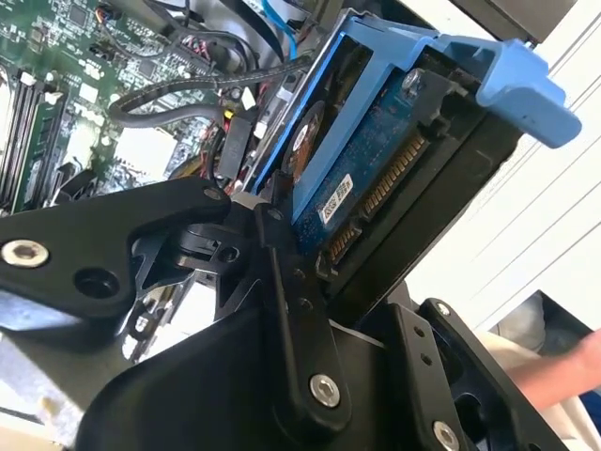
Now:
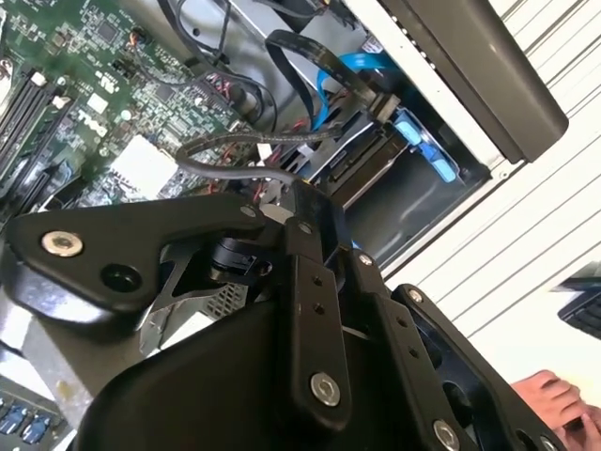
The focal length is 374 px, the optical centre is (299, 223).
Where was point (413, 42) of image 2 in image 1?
out of view
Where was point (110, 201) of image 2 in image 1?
[122, 189]
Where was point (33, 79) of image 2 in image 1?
[22, 80]
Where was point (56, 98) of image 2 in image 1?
[47, 94]
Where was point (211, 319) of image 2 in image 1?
[210, 291]
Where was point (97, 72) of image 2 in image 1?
[80, 61]
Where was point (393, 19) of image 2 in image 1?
out of view
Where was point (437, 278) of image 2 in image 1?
[481, 220]
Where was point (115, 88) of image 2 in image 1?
[101, 74]
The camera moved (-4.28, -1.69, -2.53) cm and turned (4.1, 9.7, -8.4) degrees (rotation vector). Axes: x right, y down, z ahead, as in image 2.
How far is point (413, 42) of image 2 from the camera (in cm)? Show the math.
Same point in image 1: out of view, so can't triangulate
Depth ~ 17.0 cm
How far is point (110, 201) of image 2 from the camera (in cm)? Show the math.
Same point in image 1: (122, 189)
Lens distortion: small
Corrected for the turn = (122, 189) rotated by (-4.1, -9.7, 8.4) degrees = (45, 181)
Parallax in x = 45 - 110 = -65 px
Pixels from centre = 45 - 299 = -254 px
Depth = (focal length * move right - pixels from centre * move ahead) / parallax = (374 * (-4.28) - (-254) * (-2.53)) / (-65) = (-1600.72 - 642.62) / (-65) = -2243.34 / (-65) = 34.5 cm
